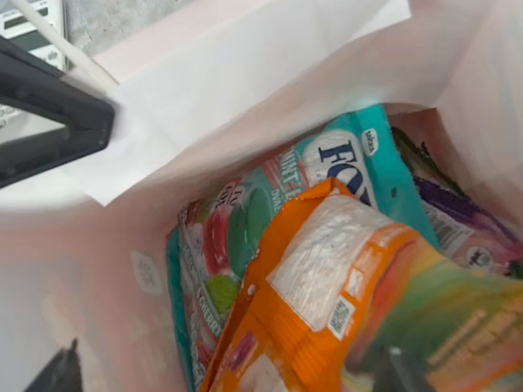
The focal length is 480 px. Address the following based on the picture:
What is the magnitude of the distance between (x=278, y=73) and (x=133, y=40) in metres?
0.05

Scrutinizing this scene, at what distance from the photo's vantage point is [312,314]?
0.613 ft

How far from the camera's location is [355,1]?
14.9 centimetres

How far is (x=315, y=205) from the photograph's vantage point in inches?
9.00

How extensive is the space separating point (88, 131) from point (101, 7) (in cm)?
36.3

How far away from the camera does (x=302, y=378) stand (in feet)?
0.58

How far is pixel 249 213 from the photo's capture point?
10.78 inches

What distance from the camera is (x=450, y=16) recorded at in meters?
0.17

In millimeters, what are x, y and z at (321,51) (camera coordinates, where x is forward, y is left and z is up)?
(165, -20, 48)

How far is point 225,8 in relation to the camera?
0.452 ft

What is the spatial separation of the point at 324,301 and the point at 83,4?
0.41 meters

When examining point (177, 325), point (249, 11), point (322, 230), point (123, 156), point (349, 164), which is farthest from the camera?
point (177, 325)

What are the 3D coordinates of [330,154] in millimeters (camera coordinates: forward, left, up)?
(262, -36, 22)

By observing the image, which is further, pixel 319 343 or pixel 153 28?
pixel 319 343

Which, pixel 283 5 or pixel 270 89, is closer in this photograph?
pixel 283 5

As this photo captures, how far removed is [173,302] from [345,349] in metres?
0.15

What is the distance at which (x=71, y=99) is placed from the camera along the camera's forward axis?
13.9 centimetres
